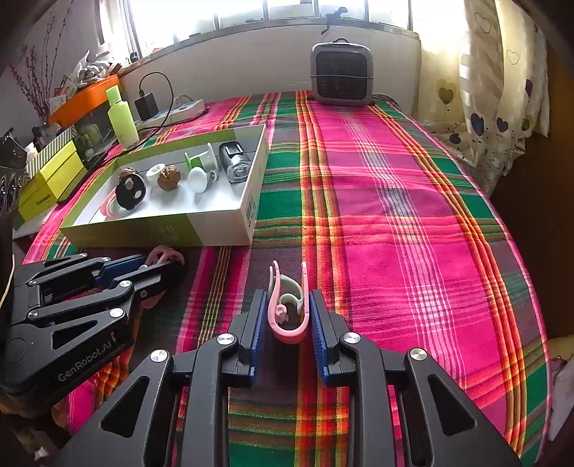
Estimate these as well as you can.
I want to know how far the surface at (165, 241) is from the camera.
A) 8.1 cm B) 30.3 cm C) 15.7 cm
C
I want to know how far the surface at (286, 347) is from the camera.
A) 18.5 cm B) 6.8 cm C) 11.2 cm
C
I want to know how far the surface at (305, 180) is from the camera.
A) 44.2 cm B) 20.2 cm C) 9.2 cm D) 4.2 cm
B
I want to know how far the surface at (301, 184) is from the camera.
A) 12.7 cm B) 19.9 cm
B
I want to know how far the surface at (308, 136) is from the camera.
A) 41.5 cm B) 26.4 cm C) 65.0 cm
B
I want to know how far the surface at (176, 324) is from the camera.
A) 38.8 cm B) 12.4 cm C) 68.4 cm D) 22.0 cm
B
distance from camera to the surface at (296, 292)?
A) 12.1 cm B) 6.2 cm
A
